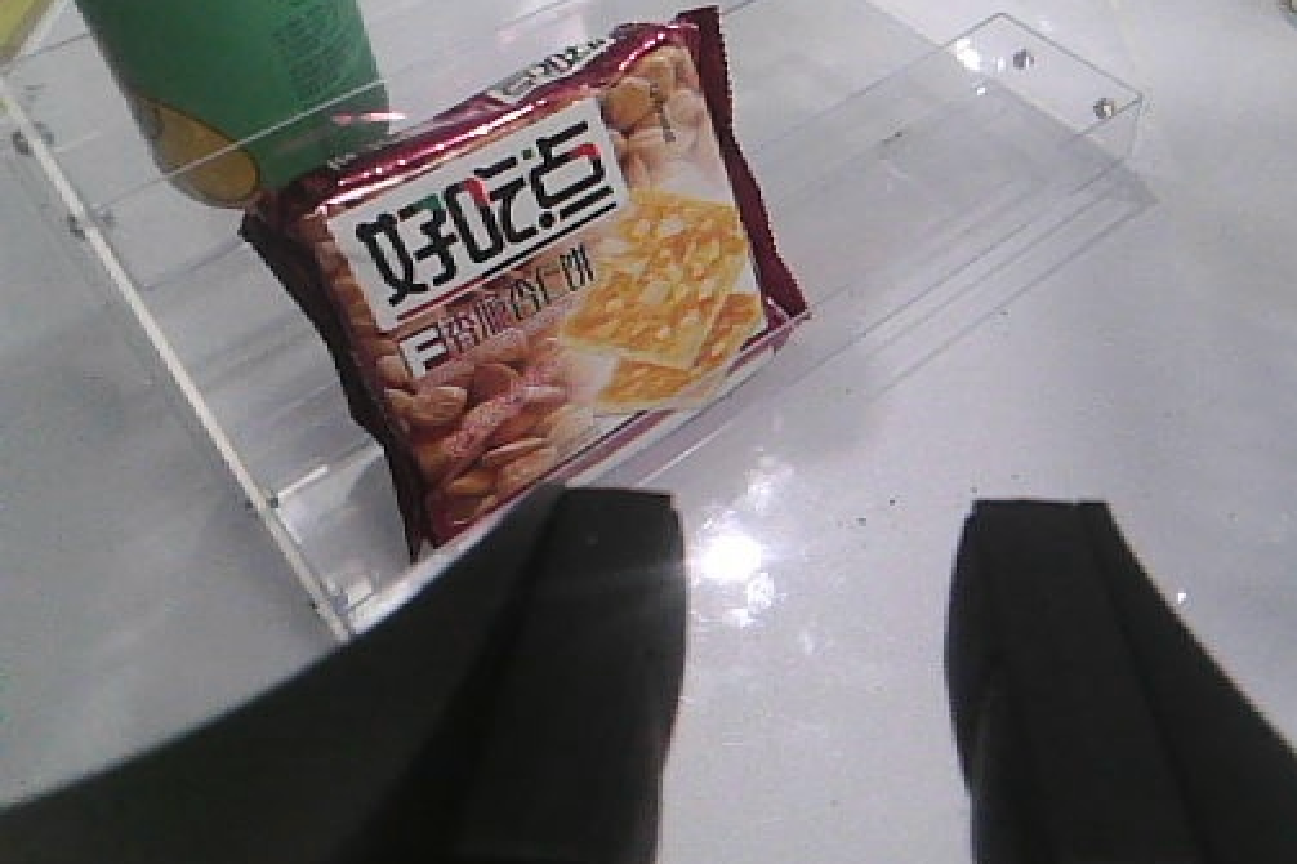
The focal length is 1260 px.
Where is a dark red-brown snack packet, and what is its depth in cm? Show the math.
Location: (542, 274)
Edge pixels: (341, 376), (748, 176)
Span in the image = sqrt((748 - 341)^2 + (376 - 176)^2) = 453 px
Real span: about 13.5 cm
Depth = focal length * real span / span in the image = 1260 * 13.5 / 453 = 37.5 cm
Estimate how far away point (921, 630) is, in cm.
38.0
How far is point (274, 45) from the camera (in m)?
0.328
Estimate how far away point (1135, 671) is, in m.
0.089
